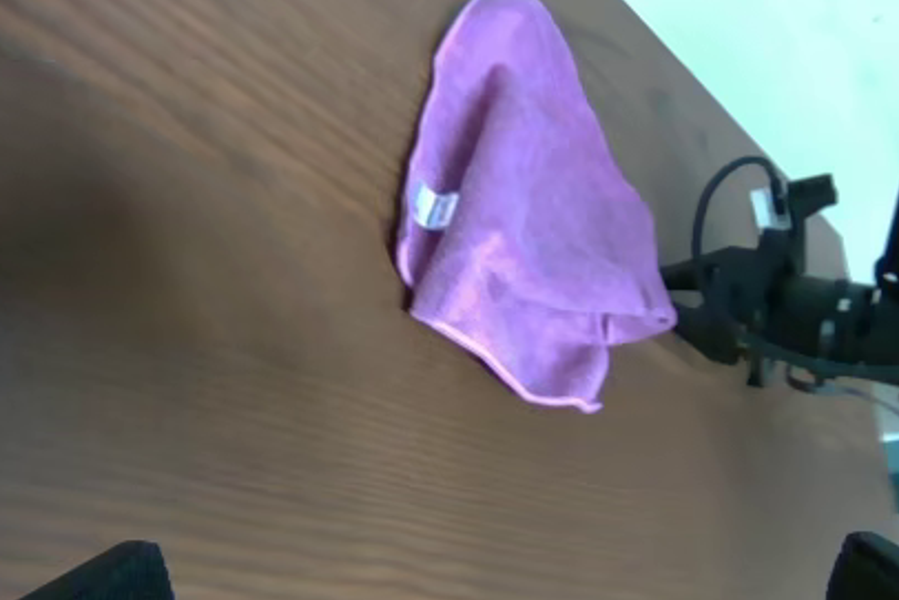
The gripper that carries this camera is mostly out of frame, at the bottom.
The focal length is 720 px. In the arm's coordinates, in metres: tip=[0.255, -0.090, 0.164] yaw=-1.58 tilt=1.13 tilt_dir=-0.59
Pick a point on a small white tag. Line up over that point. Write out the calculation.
Small white tag: pixel (432, 207)
Spot straight below the gripper: (14, 591)
Offset right in the picture ≈ 0.143 m
Offset up in the picture ≈ 0.187 m
Picture right, in the arm's axes = (cos(yaw), sin(yaw)) = (cos(-1.58), sin(-1.58)) = (-0.009, -1.000)
Picture up, in the arm's axes = (-sin(yaw), cos(yaw)) = (1.000, -0.009)
Move = offset right * picture right + offset up * picture up = 0.143 * (-0.009, -1.000) + 0.187 * (1.000, -0.009) = (0.186, -0.145) m
New position = tip + move = (0.255, -0.090) + (0.186, -0.145) = (0.441, -0.235) m
Distance to move = sqrt(0.186^2 + (-0.145)^2) = 0.236 m
Already lined up (within 0.02 m)? 0.236 >= 0.02, so no
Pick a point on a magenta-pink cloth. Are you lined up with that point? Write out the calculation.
Magenta-pink cloth: pixel (528, 246)
Spot straight below the gripper: (14, 591)
Offset right in the picture ≈ 0.181 m
Offset up in the picture ≈ 0.170 m
Picture right, in the arm's axes = (cos(yaw), sin(yaw)) = (cos(-1.58), sin(-1.58)) = (-0.009, -1.000)
Picture up, in the arm's axes = (-sin(yaw), cos(yaw)) = (1.000, -0.009)
Move = offset right * picture right + offset up * picture up = 0.181 * (-0.009, -1.000) + 0.170 * (1.000, -0.009) = (0.168, -0.183) m
New position = tip + move = (0.255, -0.090) + (0.168, -0.183) = (0.423, -0.273) m
Distance to move = sqrt(0.168^2 + (-0.183)^2) = 0.248 m
Lined up (within 0.02 m)? 0.248 >= 0.02, so no
